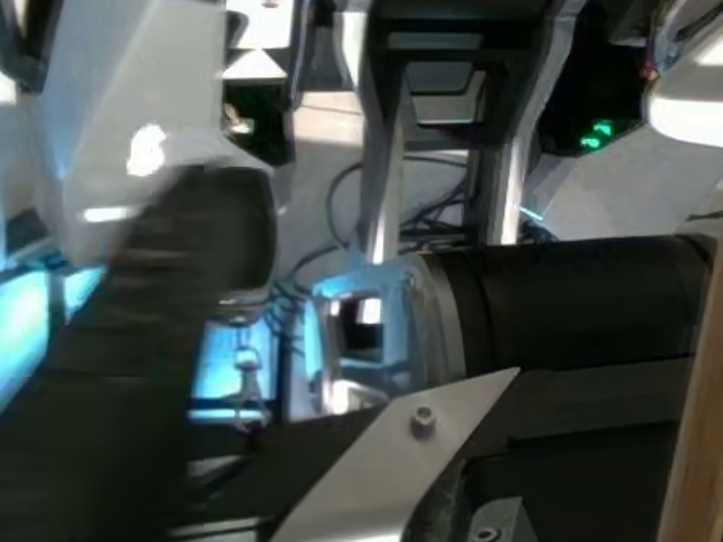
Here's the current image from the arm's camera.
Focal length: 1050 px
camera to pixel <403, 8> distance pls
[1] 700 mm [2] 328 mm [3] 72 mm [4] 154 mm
1
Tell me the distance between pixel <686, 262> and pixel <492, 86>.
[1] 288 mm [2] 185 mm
1
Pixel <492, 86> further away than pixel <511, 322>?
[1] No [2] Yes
2
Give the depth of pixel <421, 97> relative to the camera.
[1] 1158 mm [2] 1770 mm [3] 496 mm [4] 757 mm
4
